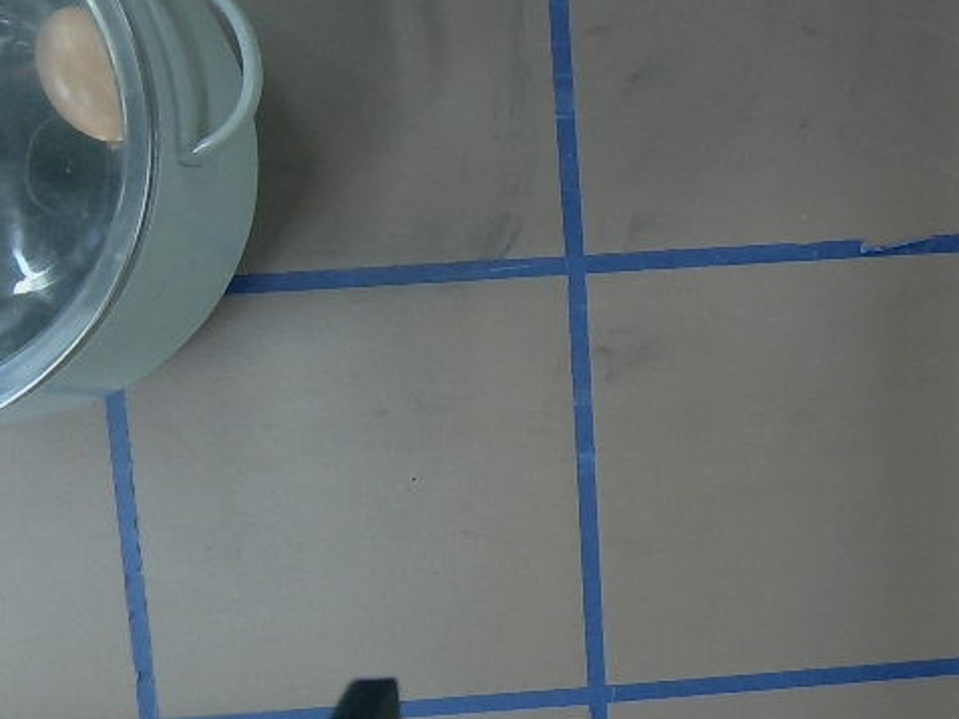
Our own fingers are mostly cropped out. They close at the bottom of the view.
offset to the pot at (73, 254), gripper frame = 262mm left / 77mm up / 282mm forward
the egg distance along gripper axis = 246mm
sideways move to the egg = 238mm left
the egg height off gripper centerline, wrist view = 156mm up
